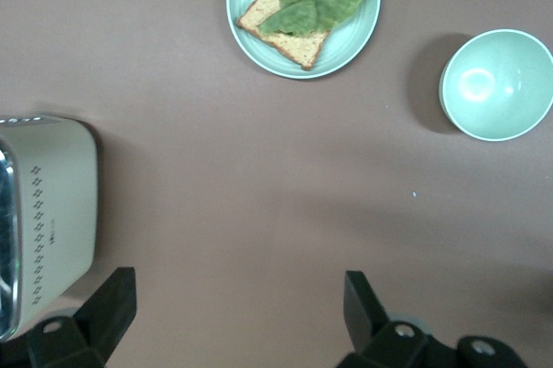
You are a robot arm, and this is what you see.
Measure the sideways offset of the toaster at x=31, y=163 from the jaws. Measure in inches.
=> 9.5 in to the left
Tell me whether the jaws would still fall short of the toaster at x=31, y=163 once pushed 6 in along their axis. Reply YES or NO.
=> YES
Which way, up or down in the wrist camera picture, should the jaws move so they point straight at the toaster at x=31, y=163?
=> up
